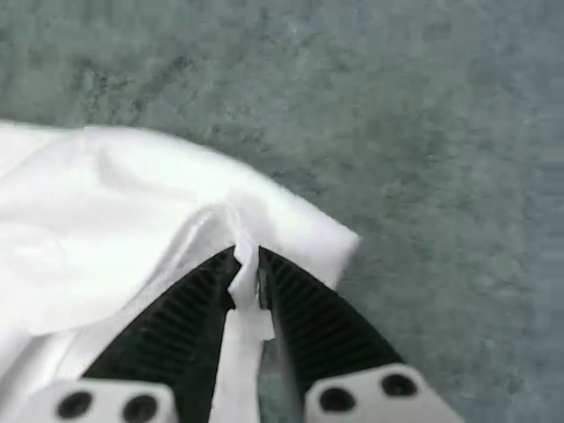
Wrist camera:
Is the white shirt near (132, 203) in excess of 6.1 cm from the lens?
yes
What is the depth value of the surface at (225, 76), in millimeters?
About 164 mm.
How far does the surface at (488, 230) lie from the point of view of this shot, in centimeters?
That's 20.2 cm.
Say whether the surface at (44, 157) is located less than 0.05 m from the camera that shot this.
no
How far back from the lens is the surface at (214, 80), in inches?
6.4 in.
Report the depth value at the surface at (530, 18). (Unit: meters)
It's about 0.221 m away.
